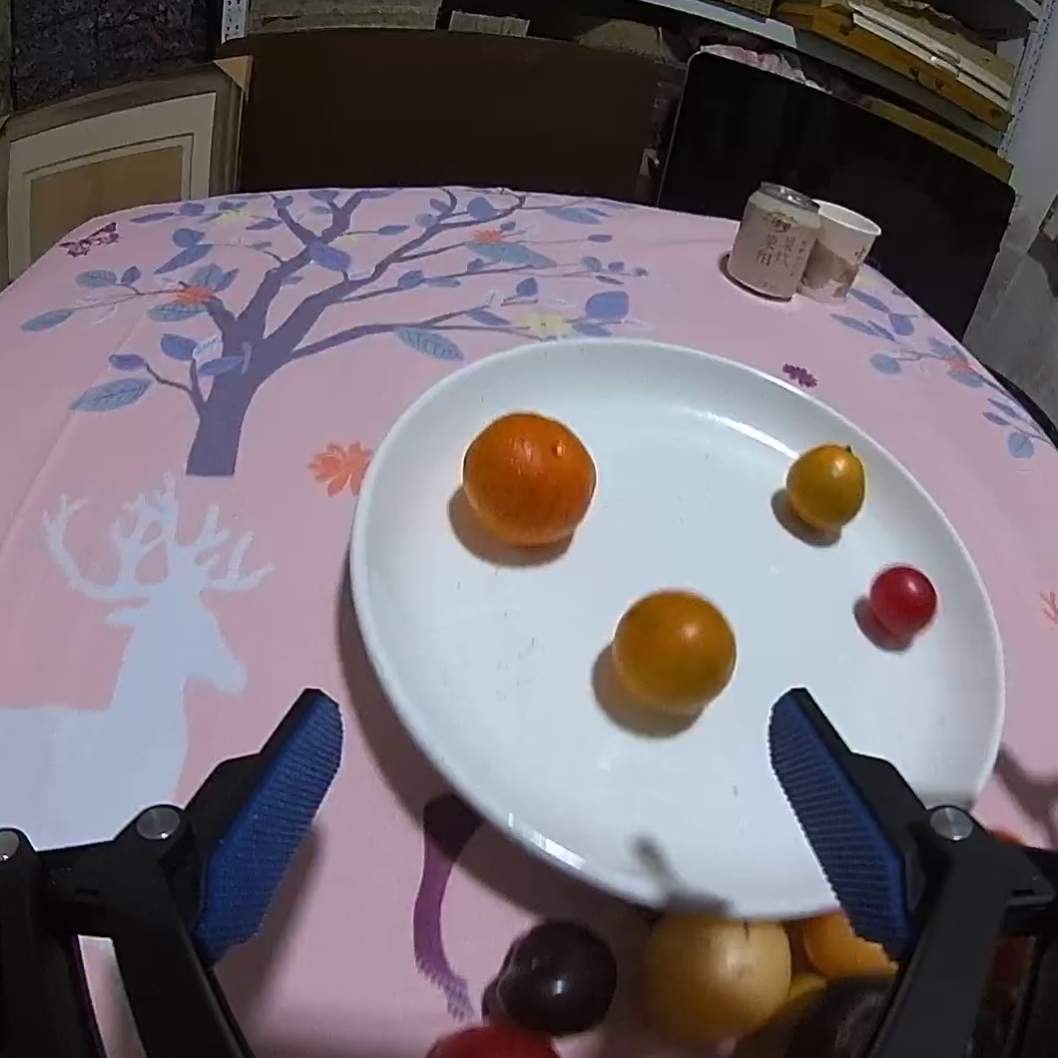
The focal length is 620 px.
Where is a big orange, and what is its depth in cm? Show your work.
Position in the image: (529, 490)
Opposite edges: (477, 436), (578, 524)
Apparent size = sqrt((578 - 477)^2 + (524 - 436)^2) = 134 px
Physical size ≈ 4.6 cm
Depth = focal length * physical size / apparent size = 620 * 4.6 / 134 = 21.3 cm
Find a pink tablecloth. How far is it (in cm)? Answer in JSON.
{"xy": [65, 438], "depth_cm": 22.5}
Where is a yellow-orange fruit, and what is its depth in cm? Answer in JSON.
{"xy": [675, 652], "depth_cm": 17.3}
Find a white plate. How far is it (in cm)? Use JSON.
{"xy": [763, 878], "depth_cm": 14.4}
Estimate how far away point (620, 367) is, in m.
0.291
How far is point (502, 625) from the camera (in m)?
0.205
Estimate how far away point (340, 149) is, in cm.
99.5
